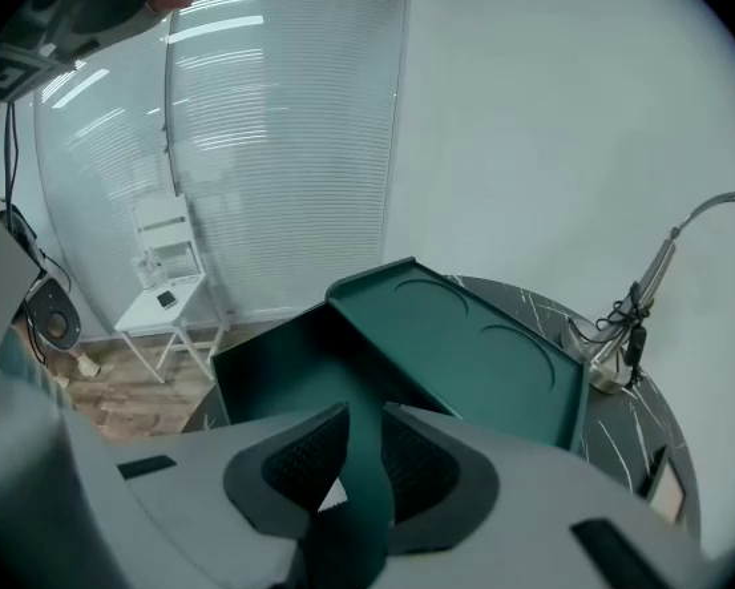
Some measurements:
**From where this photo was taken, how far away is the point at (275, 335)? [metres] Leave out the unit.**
0.163

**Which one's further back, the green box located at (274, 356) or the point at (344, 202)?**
point at (344, 202)

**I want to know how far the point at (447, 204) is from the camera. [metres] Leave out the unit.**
0.957

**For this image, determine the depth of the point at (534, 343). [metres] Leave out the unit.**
0.162

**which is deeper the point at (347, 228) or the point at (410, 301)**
point at (347, 228)

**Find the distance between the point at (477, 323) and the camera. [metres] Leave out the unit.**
0.185

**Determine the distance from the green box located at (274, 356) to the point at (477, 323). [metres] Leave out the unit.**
0.198

